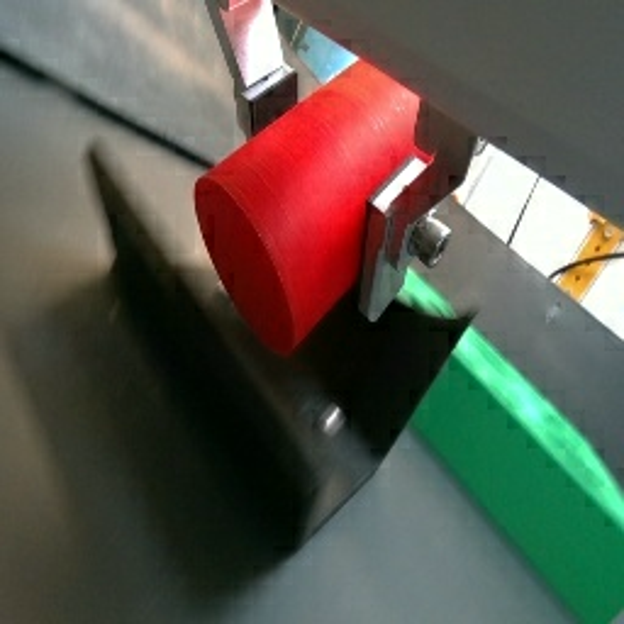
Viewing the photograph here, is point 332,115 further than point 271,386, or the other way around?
point 271,386

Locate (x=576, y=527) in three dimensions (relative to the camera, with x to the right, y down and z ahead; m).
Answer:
(0.153, 0.091, 0.212)

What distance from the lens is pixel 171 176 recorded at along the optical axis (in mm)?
305

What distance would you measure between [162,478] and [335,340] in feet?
0.34

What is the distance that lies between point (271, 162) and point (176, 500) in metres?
0.08

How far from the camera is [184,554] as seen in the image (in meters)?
0.10

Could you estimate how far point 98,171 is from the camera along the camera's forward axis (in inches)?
5.14

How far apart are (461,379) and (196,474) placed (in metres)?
0.18

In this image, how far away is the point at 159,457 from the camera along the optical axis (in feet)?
0.37

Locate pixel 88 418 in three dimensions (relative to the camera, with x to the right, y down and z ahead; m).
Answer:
(-0.061, 0.023, 0.107)

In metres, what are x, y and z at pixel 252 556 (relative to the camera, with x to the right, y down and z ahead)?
(-0.015, 0.053, 0.110)

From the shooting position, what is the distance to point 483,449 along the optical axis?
0.23 metres

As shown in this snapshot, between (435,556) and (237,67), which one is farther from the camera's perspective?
(435,556)

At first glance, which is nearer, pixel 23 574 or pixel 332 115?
pixel 23 574

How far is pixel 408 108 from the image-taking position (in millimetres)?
123

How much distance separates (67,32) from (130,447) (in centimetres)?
27.7

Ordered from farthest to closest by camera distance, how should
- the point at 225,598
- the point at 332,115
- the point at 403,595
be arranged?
1. the point at 403,595
2. the point at 332,115
3. the point at 225,598

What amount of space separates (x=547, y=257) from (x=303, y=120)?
197.0cm

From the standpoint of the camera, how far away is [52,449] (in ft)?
0.31

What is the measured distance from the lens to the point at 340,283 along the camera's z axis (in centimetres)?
12.1

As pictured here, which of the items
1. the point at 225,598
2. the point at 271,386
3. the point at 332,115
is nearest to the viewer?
the point at 225,598

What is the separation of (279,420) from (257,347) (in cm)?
8.5

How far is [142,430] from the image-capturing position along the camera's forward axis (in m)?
0.12
